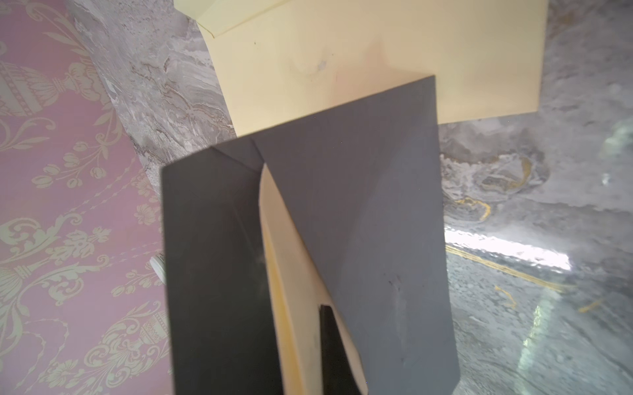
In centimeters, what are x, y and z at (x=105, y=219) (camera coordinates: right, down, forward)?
(-46.5, 5.2, 48.8)

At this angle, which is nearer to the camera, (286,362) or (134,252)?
(286,362)

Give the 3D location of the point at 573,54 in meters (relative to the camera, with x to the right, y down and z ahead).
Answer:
(0.097, -0.049, 0.084)

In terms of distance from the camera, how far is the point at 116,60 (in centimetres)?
33.0

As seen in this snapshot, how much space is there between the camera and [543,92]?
0.303ft

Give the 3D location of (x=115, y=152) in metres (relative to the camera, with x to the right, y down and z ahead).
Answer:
(-0.442, -0.084, 0.486)

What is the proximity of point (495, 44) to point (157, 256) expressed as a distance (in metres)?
0.559

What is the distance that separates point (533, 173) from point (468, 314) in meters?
0.101

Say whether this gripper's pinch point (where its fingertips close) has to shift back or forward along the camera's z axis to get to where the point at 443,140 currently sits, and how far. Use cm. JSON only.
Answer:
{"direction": "forward", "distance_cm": 2.6}

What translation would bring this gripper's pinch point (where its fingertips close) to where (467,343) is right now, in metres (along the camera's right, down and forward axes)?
(0.112, 0.054, 0.071)

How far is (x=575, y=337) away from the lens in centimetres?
12.2

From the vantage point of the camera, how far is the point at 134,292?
1.796 feet

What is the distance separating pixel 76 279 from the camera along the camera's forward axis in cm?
46.4

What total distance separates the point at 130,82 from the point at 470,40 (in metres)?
0.435

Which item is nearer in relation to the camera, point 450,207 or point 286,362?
point 286,362

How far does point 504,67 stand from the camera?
96 mm

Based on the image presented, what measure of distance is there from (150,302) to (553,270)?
2.503 feet

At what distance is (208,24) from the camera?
0.188 m

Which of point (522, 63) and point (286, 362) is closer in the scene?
point (286, 362)

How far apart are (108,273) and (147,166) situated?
0.264m

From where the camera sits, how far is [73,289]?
46.3cm

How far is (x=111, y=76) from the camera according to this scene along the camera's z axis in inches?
14.53

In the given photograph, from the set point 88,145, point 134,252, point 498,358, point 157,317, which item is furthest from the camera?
point 157,317

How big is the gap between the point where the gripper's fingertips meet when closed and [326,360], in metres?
0.030

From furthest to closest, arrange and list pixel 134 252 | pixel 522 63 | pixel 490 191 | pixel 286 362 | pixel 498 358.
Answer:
1. pixel 134 252
2. pixel 498 358
3. pixel 490 191
4. pixel 522 63
5. pixel 286 362

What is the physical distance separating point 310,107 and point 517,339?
0.199 m

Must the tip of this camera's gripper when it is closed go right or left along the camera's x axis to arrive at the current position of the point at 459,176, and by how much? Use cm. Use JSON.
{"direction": "right", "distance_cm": 7.9}
